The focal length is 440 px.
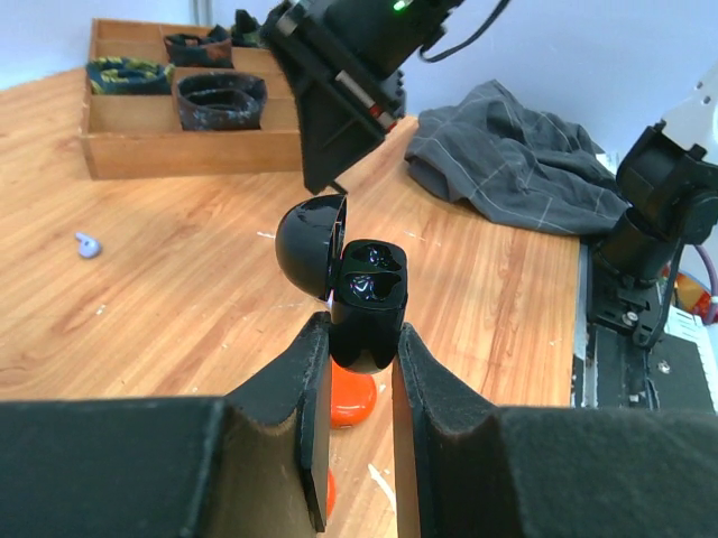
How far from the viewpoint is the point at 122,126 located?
0.489 metres

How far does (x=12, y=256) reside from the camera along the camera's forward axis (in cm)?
34.7

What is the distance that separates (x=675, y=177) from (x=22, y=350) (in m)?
0.516

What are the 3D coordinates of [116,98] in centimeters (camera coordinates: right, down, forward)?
(-27.0, -18.9, 46.8)

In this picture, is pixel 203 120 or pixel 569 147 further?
pixel 569 147

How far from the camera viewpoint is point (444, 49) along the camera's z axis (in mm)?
692

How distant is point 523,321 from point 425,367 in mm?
327

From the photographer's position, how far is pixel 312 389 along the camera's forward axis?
0.098m

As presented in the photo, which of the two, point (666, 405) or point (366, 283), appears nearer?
point (366, 283)

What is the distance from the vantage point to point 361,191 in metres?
0.505

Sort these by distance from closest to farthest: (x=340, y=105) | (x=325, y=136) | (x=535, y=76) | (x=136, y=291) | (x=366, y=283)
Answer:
(x=366, y=283), (x=340, y=105), (x=325, y=136), (x=136, y=291), (x=535, y=76)

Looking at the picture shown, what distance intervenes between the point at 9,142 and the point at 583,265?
2.061ft

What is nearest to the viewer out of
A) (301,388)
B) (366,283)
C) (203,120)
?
(301,388)

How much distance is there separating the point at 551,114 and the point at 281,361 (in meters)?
0.635

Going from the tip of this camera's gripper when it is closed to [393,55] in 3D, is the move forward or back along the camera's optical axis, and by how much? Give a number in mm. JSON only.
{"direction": "forward", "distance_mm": 115}

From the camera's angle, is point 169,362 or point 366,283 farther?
point 169,362

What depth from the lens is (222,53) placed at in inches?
22.32

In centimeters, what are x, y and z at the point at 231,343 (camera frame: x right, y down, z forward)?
(-10.0, 5.2, 32.5)

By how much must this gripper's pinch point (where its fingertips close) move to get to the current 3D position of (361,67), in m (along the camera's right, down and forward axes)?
(-0.002, -0.139, 0.107)

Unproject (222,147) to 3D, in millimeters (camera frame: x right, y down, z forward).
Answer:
(-151, -132, 460)

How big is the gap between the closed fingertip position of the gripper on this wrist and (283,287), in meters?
0.237

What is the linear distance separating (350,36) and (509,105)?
0.395m

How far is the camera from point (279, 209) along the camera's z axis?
0.454 m

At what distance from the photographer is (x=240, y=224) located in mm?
425

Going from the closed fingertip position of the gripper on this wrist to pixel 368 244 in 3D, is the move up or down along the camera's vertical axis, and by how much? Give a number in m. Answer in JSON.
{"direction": "up", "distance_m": 0.027}

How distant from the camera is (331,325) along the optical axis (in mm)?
121

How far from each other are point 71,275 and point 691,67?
0.780 metres
